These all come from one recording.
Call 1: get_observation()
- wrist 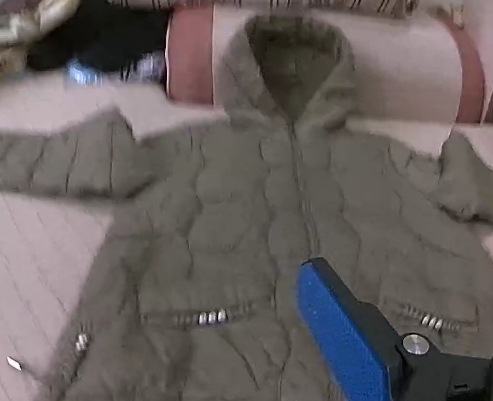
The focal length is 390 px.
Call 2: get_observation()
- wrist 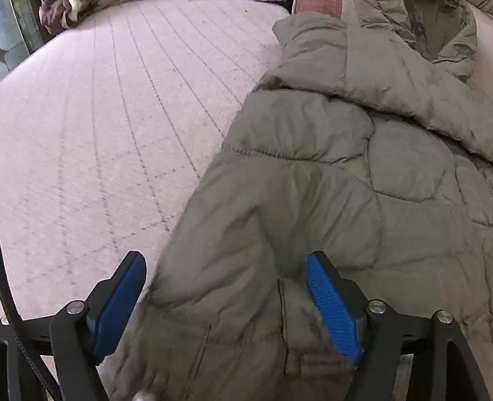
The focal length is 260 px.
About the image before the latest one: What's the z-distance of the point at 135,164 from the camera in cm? 56.0 cm
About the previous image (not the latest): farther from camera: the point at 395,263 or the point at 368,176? the point at 368,176
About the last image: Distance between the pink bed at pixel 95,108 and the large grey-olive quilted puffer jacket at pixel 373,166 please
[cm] 26.4 cm
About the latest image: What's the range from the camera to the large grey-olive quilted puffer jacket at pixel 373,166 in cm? 15.5 cm
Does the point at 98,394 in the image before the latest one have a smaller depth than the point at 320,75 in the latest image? no
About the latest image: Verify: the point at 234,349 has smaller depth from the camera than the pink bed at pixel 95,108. yes
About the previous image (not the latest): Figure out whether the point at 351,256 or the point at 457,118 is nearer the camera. the point at 351,256
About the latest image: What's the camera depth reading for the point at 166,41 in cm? 32.1 cm
